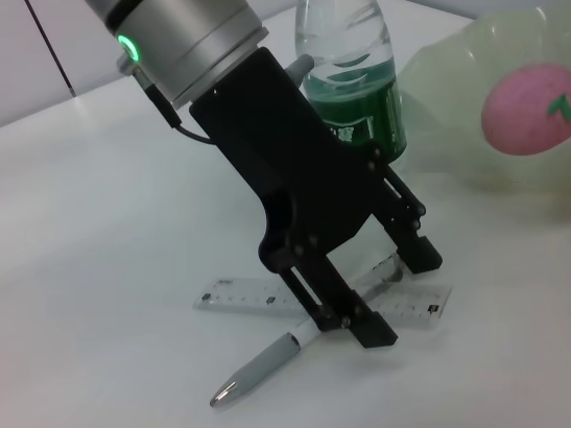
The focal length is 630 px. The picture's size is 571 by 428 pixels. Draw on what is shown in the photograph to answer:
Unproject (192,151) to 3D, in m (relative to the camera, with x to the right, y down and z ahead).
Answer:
(-0.085, -0.057, 0.578)

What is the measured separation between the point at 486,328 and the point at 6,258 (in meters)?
0.371

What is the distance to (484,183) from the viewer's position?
42.6 centimetres

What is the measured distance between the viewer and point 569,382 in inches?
11.39

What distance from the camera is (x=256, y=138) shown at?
0.270 m

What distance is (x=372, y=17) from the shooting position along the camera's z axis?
1.246ft

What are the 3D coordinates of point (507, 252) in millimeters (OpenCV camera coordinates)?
(129, 22, 368)

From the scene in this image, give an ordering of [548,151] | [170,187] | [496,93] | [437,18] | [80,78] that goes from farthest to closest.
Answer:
1. [80,78]
2. [437,18]
3. [170,187]
4. [496,93]
5. [548,151]

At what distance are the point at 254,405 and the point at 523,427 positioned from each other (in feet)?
0.422

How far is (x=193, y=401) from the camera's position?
0.336 metres

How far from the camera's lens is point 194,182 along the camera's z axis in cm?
53.0

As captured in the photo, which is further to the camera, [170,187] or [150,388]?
[170,187]

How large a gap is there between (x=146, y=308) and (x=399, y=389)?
0.588 feet

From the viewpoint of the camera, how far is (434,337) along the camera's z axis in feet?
1.082

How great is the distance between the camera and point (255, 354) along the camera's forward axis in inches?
13.86

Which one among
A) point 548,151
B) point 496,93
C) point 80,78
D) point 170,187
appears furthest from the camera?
point 80,78

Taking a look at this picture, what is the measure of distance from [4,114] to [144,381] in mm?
512

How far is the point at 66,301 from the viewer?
43.9 cm

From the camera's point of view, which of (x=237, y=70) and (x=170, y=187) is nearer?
(x=237, y=70)

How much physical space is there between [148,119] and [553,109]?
41.2 centimetres

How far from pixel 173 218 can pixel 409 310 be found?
8.80 inches

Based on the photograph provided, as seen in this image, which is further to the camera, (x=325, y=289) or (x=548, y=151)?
(x=548, y=151)

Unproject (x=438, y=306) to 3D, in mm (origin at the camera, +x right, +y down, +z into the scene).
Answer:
(79, 48, 327)
